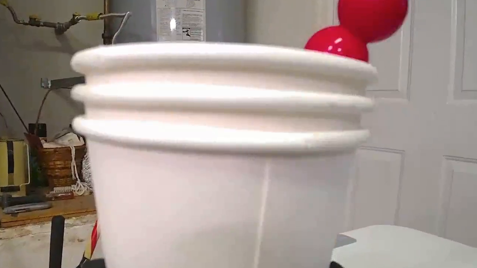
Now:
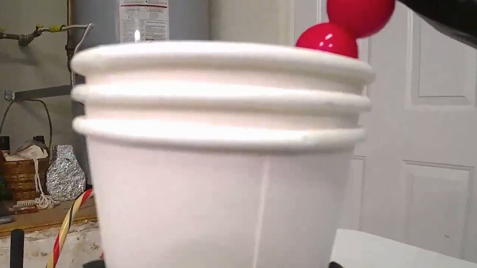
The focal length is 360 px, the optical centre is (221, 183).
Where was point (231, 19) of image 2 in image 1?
[268, 7]
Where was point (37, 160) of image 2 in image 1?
[74, 148]
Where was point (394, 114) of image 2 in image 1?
[435, 108]
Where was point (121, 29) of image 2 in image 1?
[157, 17]
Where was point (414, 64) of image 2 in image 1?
[458, 57]
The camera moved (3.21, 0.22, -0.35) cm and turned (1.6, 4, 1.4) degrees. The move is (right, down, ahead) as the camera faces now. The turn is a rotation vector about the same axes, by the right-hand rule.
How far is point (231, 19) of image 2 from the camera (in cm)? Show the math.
In image 1: (268, 7)
Lens distortion: too large to triangulate
Depth ≈ 161.6 cm
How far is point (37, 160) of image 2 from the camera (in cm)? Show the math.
In image 1: (74, 148)
Lens distortion: too large to triangulate
Depth ≈ 128.6 cm
